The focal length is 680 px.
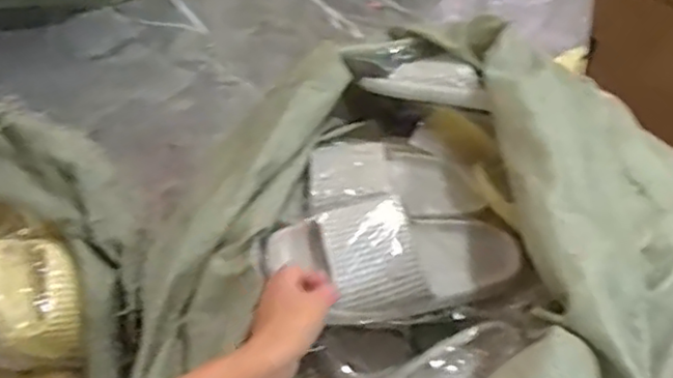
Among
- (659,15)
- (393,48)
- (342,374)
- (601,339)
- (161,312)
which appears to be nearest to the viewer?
(601,339)

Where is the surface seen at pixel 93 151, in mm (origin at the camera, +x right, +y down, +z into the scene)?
(-236, -40, 734)

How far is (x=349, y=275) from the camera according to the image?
685 millimetres

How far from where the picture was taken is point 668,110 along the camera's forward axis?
1.405 meters

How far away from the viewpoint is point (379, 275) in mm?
688

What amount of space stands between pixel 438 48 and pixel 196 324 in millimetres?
446

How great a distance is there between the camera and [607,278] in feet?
1.878

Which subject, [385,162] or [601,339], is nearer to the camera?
[601,339]

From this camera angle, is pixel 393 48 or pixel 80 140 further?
pixel 393 48

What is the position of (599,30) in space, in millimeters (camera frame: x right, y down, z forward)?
(548, -329, 1318)

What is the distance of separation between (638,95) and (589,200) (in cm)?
87.6

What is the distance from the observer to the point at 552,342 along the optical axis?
0.510m

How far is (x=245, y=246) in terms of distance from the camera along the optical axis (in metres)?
0.667

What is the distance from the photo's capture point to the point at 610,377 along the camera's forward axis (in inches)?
20.61

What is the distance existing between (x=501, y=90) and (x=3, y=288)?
20.86 inches

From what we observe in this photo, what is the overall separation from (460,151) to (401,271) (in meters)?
0.214

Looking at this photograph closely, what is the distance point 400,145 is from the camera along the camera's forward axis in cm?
81.4

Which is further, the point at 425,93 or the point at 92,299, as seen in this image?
the point at 425,93

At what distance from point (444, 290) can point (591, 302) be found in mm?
216

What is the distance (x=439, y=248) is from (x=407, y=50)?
0.888 feet

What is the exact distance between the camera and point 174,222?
0.715 m

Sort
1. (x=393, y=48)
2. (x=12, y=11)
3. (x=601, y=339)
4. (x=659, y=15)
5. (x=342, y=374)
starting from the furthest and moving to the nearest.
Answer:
(x=12, y=11)
(x=659, y=15)
(x=393, y=48)
(x=342, y=374)
(x=601, y=339)

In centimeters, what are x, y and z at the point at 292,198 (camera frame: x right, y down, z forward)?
(-4.2, 0.9, 76.5)
